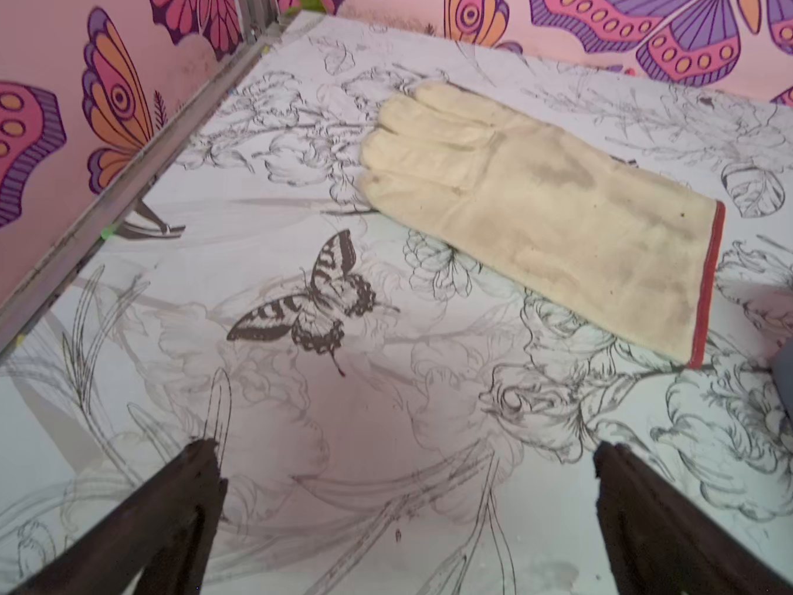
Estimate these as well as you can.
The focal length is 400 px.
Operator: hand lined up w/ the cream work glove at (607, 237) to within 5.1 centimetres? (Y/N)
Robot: N
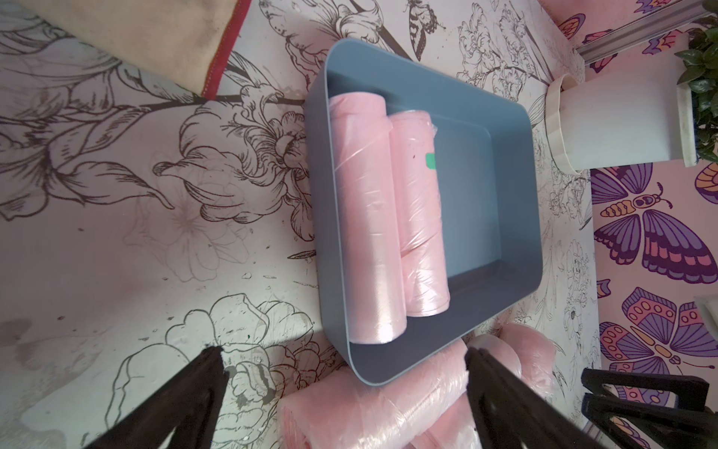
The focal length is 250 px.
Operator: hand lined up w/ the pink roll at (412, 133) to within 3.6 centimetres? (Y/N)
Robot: N
